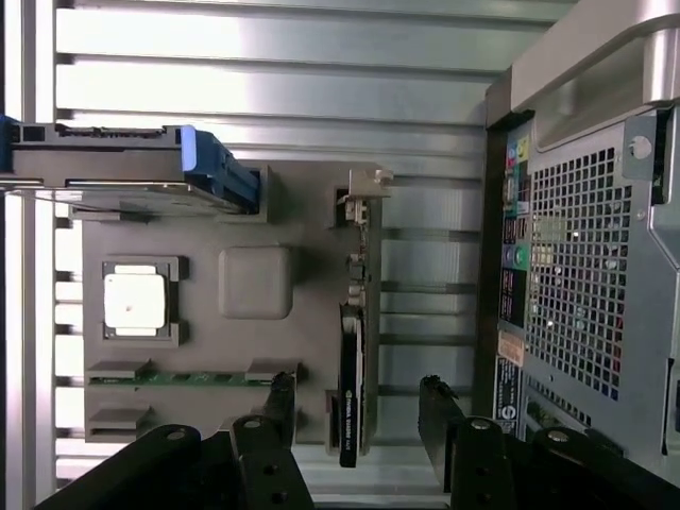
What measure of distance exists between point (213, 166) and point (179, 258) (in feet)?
0.507

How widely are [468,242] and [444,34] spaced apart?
155 mm

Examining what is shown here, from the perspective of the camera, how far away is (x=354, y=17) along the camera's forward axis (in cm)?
30.6

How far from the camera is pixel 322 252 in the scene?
30.7cm

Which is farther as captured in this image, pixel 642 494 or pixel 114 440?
pixel 114 440

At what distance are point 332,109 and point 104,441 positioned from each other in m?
0.286

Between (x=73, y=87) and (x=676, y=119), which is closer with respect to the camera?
(x=676, y=119)

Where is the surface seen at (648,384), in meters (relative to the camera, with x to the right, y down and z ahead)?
(0.119, 0.048, 0.159)

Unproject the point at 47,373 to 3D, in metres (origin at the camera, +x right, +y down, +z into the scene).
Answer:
(-0.222, 0.087, 0.315)

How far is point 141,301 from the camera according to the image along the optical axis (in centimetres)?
29.1

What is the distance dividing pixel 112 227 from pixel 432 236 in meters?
0.236

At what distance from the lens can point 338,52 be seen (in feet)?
1.008

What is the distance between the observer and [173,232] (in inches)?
11.94

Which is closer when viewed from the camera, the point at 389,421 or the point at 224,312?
the point at 224,312

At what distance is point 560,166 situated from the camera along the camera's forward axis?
22.6 cm

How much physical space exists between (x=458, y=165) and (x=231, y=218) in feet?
0.560

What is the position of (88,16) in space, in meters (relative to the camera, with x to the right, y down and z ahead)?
(-0.185, -0.180, 0.306)

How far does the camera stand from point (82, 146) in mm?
155

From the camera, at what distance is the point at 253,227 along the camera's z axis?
30.5cm

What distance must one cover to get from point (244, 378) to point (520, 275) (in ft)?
0.646

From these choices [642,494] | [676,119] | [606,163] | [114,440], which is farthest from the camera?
[114,440]

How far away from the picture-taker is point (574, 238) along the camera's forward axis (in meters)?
0.213

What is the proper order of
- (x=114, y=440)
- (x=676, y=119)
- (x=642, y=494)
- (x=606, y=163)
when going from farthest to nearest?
1. (x=114, y=440)
2. (x=606, y=163)
3. (x=676, y=119)
4. (x=642, y=494)
